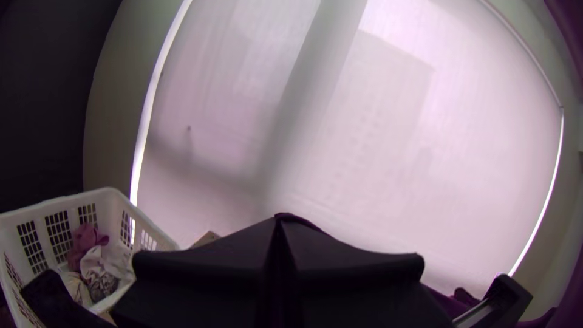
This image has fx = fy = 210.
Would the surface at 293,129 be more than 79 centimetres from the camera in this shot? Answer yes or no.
No.

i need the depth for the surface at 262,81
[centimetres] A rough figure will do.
56 centimetres.

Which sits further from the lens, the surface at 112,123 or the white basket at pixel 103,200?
The surface at 112,123.

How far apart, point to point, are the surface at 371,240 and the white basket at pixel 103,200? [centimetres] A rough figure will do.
93 centimetres.

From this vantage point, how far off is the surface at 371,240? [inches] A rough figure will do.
23 inches.

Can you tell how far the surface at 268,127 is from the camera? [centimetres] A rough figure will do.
59 centimetres.

